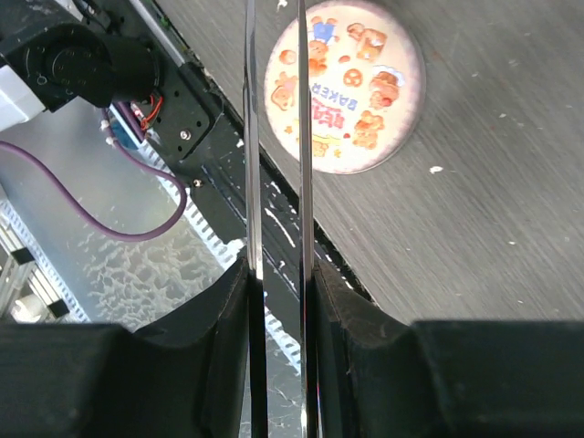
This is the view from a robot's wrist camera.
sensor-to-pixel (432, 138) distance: 27.6 centimeters
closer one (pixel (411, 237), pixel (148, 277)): Pixel (411, 237)
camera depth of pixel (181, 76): 36.6 centimeters
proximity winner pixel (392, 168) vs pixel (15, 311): Pixel (392, 168)
